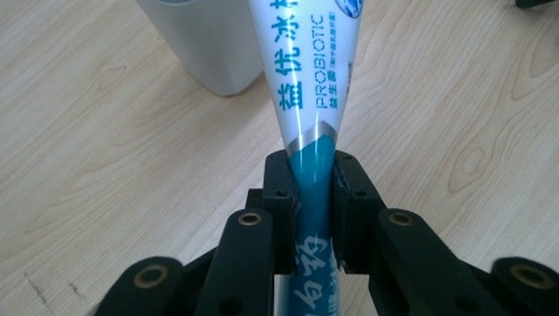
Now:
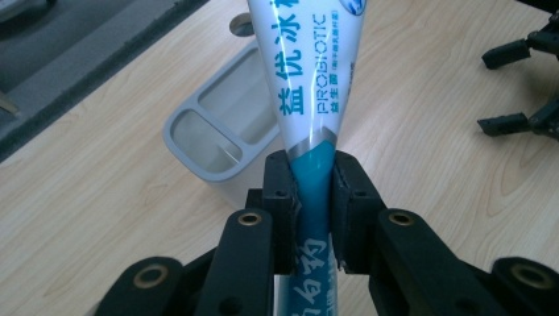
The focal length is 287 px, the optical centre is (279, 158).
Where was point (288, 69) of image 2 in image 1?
moved
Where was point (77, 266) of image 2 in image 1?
[18, 161]
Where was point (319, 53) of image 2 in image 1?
moved
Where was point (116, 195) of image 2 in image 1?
[63, 80]
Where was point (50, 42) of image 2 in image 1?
out of view
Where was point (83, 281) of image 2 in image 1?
[28, 177]
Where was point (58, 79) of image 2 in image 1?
out of view
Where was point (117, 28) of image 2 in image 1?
out of view
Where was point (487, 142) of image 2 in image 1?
[519, 16]
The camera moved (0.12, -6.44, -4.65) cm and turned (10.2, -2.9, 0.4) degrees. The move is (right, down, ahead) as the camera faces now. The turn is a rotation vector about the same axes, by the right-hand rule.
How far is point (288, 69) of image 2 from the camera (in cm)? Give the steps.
Match in image 1: it moved, so can't triangulate
Depth ≈ 8.4 cm
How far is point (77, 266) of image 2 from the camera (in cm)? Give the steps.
Match in image 1: (18, 161)
Lens distortion: small
Corrected for the turn = (18, 161) rotated by (-10.2, 2.9, -0.4) degrees = (39, 213)
Parallax in y = 213 - 266 = -53 px
Pixels from centre = 213 - 158 = 55 px
Depth = (focal length × move down - pixels from centre × move ahead) / parallax = (287 × (-6.44) - 55 × (-4.65)) / (-53) = (-1848.28 - (-255.75)) / (-53) = -1592.53 / (-53) = 30.0 cm
